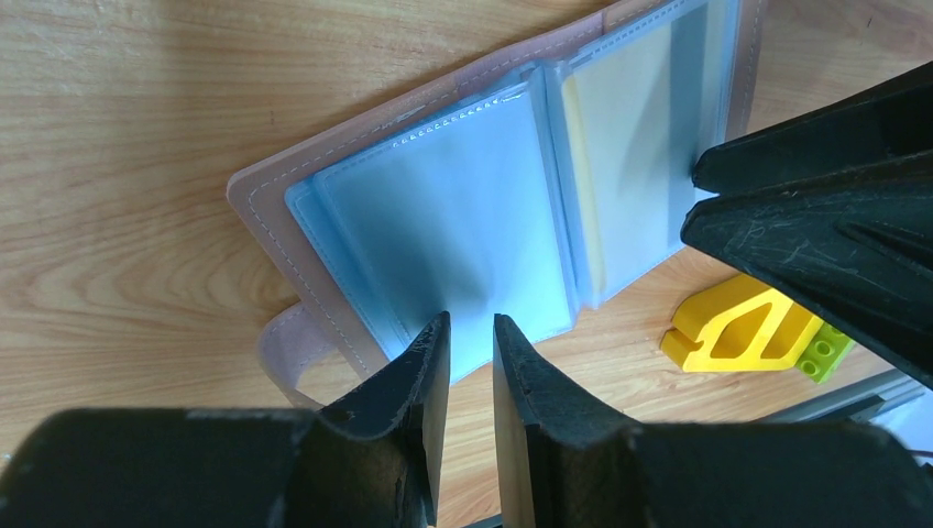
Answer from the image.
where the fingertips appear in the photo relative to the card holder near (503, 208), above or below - below
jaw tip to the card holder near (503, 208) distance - 3.9cm
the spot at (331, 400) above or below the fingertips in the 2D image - below
